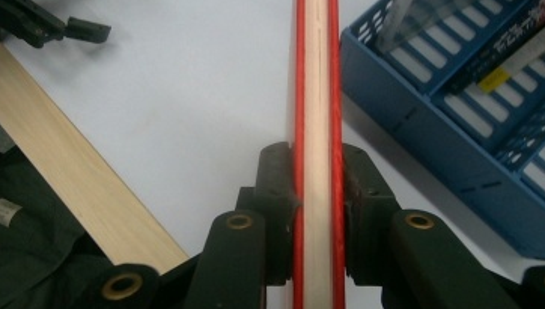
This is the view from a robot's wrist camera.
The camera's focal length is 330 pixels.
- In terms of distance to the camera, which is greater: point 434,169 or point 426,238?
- That's point 434,169.
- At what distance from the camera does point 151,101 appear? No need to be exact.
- Close to 350 mm.
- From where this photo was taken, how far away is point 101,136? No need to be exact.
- 344 mm from the camera.
